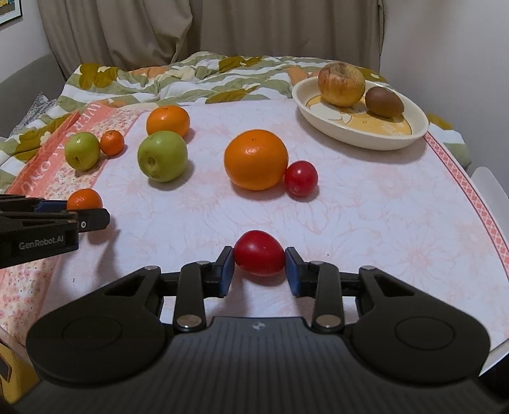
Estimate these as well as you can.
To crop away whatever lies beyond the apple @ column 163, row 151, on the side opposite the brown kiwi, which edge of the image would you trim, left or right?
left

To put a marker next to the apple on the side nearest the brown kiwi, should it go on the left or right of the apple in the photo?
right

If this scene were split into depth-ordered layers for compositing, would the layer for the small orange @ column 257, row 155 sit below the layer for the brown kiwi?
no

